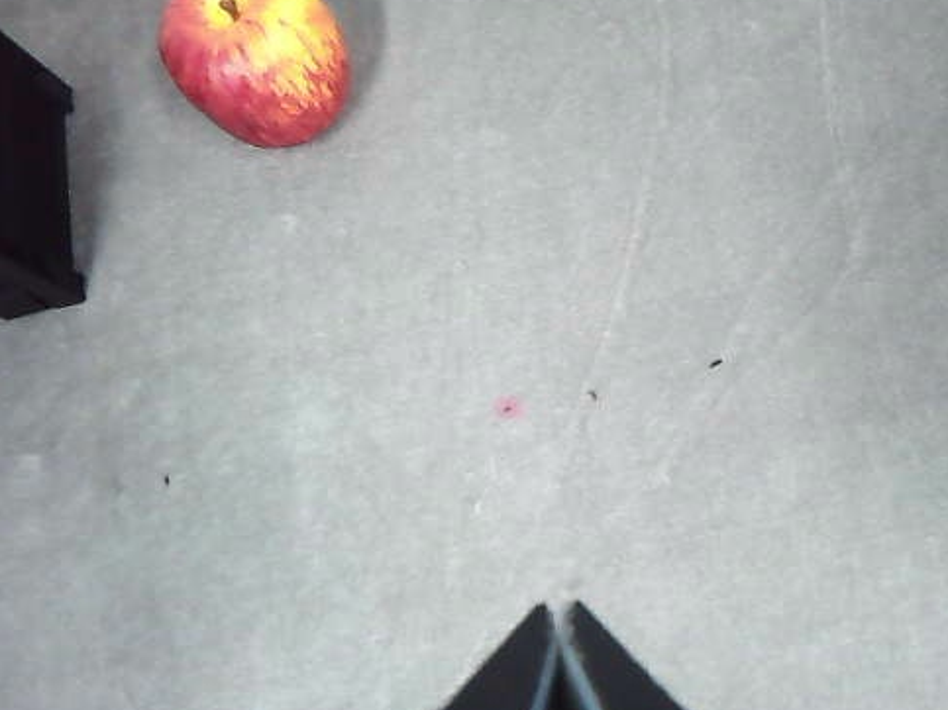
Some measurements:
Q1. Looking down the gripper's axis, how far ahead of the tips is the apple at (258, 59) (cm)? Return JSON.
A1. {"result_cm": 27.5}

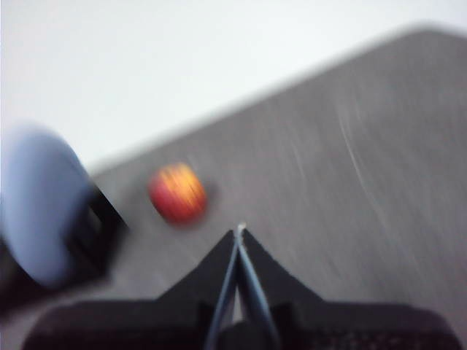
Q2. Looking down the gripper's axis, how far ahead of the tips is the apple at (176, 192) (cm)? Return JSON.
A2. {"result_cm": 28.3}

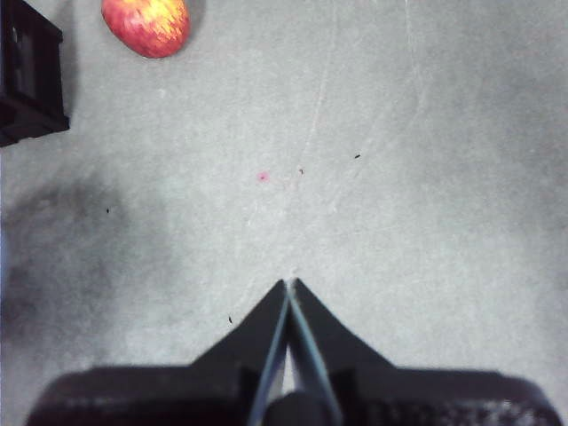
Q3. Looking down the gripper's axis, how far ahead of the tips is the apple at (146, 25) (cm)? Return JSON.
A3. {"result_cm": 27.5}

